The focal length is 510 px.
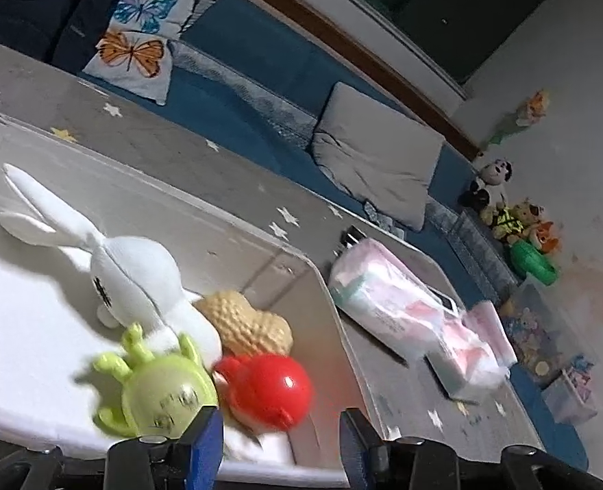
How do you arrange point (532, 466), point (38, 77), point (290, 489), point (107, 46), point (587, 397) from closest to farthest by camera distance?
1. point (532, 466)
2. point (290, 489)
3. point (38, 77)
4. point (107, 46)
5. point (587, 397)

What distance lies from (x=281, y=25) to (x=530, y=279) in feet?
4.689

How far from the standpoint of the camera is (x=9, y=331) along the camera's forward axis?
23.7 cm

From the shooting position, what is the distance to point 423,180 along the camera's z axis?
2.212 m

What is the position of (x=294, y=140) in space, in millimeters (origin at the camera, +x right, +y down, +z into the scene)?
(-25, -426, 2054)

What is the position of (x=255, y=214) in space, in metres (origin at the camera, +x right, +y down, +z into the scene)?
(-0.048, -0.032, 0.542)

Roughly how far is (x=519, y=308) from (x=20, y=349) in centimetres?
201.8

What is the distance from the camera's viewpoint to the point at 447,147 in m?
2.393

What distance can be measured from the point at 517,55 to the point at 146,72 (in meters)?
2.344

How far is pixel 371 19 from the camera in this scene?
2.490 meters

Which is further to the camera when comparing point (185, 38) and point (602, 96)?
point (602, 96)

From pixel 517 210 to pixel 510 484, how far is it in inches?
100.54

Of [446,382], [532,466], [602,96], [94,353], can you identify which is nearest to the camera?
[532,466]

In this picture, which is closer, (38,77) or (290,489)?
(290,489)

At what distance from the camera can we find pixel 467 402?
1.807ft

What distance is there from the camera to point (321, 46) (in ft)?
6.446

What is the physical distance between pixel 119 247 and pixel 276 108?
1.749 metres

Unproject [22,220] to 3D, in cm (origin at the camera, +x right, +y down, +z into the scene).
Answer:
(-16.8, -1.8, 27.6)

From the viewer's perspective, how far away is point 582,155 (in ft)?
7.384

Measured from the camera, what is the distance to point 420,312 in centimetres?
50.2

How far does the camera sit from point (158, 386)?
22.5 centimetres

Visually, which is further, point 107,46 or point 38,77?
point 107,46

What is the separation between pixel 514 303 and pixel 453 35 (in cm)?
173.0
